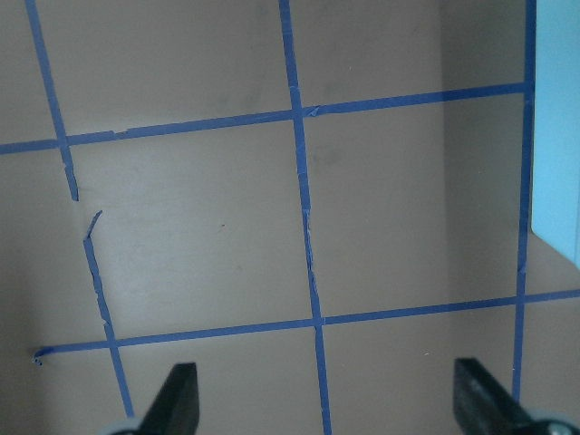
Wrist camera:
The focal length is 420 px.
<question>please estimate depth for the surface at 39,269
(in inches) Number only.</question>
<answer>18.9</answer>
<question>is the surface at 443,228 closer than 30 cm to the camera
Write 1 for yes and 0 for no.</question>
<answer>0</answer>
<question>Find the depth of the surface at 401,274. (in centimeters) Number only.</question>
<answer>48.6</answer>
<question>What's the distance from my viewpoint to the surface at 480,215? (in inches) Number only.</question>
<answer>18.4</answer>
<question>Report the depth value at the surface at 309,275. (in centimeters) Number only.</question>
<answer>48.5</answer>
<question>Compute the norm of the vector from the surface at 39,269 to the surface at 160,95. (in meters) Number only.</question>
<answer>0.245</answer>
